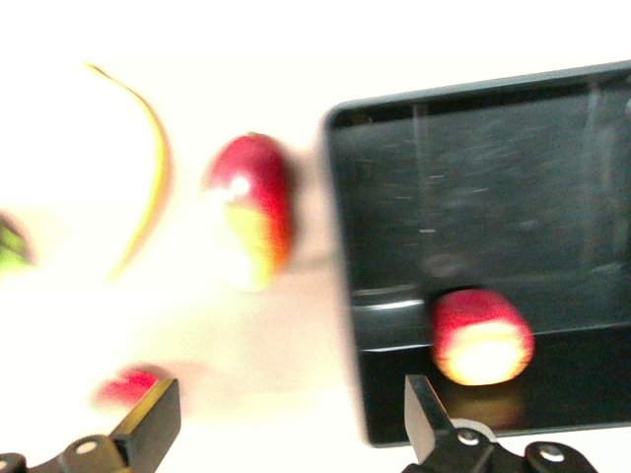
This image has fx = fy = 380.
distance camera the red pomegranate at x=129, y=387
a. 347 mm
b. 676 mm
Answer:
a
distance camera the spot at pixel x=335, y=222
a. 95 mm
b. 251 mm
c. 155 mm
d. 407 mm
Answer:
b
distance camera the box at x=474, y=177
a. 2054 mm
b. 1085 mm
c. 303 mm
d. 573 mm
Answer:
c
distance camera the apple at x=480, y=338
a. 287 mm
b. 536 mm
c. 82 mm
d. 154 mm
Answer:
a
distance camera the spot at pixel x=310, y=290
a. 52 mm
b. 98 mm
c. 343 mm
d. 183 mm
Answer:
c
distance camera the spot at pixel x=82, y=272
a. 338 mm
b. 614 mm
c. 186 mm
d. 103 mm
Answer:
a
